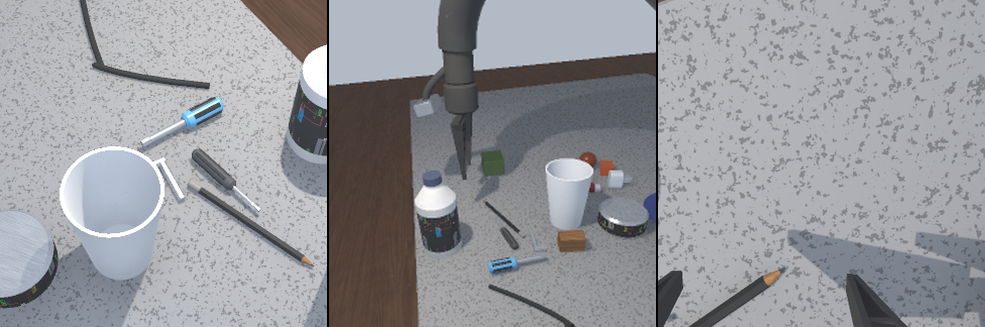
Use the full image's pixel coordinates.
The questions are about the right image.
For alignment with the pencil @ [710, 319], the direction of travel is left.
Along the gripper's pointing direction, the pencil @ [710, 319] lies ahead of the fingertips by 6.9cm.
